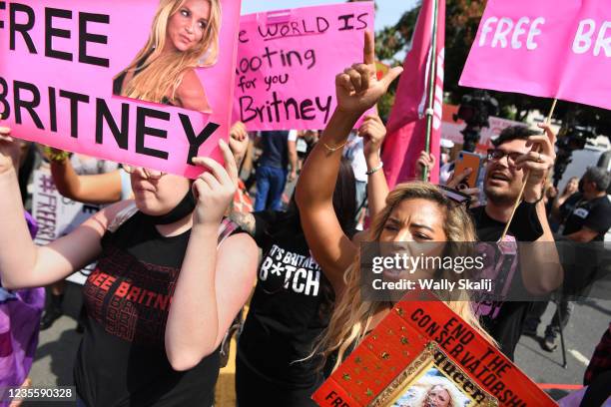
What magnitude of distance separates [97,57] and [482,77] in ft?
5.30

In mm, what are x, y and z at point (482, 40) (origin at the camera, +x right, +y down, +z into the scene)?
(817, -752, 2129)

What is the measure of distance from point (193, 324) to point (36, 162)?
15.6 feet

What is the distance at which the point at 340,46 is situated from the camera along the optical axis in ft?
8.14

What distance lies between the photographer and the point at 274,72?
2629mm

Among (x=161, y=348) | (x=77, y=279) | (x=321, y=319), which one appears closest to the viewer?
(x=161, y=348)

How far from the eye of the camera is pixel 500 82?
2.08 metres

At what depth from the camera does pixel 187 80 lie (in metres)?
1.42

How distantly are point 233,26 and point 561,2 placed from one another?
1.47 meters

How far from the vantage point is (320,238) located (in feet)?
5.48

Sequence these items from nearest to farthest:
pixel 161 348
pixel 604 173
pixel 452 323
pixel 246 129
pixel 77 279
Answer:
pixel 452 323, pixel 161 348, pixel 246 129, pixel 77 279, pixel 604 173

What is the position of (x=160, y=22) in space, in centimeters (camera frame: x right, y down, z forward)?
(-45, -57, 144)

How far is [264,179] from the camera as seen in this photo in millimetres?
6789

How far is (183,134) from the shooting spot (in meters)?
1.41

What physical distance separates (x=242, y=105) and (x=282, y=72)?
31 centimetres

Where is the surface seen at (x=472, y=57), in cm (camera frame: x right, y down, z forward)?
(77, -68, 214)

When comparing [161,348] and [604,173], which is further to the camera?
[604,173]

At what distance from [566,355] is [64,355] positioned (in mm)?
4719

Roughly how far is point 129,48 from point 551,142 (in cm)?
155

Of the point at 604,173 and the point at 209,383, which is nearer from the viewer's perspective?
the point at 209,383

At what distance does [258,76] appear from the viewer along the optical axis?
2686 mm

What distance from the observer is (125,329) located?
1.54m
